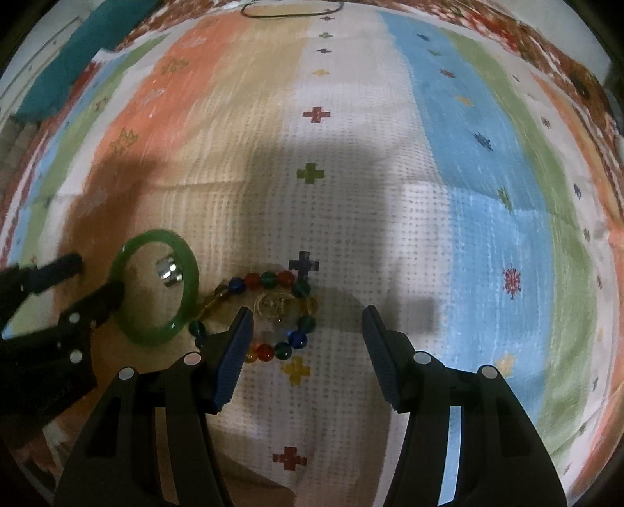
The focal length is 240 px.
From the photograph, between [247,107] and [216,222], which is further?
[247,107]

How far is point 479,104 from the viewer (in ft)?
0.533

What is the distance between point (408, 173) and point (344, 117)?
0.207 ft

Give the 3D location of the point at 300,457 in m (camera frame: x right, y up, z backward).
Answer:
(-0.006, -0.114, -0.100)

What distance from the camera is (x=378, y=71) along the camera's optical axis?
171 millimetres

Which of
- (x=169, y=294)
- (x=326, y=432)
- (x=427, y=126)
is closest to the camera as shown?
(x=326, y=432)

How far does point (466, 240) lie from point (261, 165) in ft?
0.446

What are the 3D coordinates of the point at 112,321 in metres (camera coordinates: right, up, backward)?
(-0.138, -0.046, -0.119)

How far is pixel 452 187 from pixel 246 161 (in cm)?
13.6

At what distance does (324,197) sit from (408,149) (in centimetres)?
7.1

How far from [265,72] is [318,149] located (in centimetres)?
11.8

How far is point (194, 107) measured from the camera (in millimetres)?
167

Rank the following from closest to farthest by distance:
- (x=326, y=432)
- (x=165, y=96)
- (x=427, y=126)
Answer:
1. (x=326, y=432)
2. (x=427, y=126)
3. (x=165, y=96)

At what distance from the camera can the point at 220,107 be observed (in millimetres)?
164

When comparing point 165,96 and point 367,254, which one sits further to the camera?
point 165,96

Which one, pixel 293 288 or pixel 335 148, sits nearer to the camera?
pixel 293 288

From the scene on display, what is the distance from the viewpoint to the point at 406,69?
0.174 metres

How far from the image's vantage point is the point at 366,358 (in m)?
0.113

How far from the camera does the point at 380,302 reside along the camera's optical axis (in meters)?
0.119

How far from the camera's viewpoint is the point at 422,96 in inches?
6.34

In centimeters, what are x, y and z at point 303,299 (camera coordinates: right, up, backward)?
(-0.4, -2.3, -12.2)

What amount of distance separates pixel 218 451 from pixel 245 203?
0.155 metres

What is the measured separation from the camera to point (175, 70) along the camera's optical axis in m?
0.189
